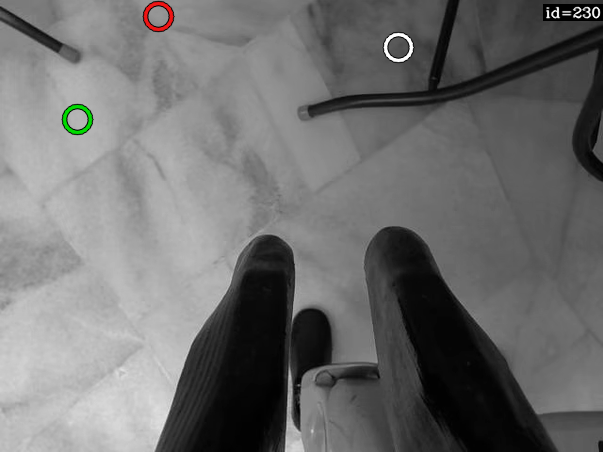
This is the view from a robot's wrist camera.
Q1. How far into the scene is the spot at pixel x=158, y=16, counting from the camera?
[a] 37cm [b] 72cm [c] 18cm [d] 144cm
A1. [b]

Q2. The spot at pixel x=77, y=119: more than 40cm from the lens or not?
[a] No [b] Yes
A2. [b]

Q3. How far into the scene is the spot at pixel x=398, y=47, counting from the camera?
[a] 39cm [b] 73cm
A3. [b]

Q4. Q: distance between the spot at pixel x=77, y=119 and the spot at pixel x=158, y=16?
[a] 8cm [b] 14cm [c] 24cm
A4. [c]

